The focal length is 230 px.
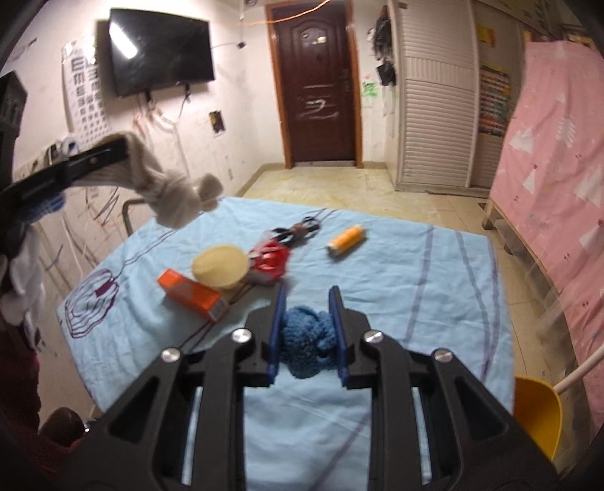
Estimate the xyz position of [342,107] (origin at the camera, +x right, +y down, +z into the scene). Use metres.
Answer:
(0.401, -1.433, 2.250)

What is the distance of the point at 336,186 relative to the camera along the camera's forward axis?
2177 mm

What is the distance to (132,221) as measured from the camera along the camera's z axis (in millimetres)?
936

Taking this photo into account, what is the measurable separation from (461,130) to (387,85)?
0.753 m

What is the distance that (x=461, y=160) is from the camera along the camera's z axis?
1687mm

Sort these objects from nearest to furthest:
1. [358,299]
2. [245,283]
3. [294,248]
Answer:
[358,299] < [245,283] < [294,248]

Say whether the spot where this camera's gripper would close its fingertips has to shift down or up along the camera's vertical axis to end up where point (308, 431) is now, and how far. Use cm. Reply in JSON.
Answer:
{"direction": "down", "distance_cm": 9.8}

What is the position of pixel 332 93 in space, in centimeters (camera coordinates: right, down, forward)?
(28.3, -157.9, 217.5)

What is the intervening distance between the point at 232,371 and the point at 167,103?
1.563m

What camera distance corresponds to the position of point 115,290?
0.239 m

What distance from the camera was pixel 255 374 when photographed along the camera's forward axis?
0.067 meters

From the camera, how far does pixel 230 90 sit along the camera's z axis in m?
1.777

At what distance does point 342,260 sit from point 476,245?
19.1cm

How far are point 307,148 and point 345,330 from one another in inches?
107.04

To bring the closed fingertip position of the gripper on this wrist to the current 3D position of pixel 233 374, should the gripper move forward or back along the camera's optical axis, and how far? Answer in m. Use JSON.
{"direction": "back", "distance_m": 0.067}

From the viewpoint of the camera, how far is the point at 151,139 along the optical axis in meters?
1.004

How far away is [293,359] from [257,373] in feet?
0.081

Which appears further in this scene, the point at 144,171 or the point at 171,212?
the point at 171,212

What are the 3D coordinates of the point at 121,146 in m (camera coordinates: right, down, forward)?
(-0.152, -0.075, 0.135)

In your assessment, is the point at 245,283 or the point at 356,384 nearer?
the point at 356,384

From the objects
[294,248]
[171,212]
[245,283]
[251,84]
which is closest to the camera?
[171,212]

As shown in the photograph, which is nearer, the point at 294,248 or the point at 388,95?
the point at 294,248

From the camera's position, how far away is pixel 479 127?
1.483 meters

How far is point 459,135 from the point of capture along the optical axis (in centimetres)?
156.1

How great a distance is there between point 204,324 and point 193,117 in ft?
5.362

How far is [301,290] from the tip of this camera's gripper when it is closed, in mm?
107

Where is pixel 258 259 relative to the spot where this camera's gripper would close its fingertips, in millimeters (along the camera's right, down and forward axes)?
(-51, -15, 108)
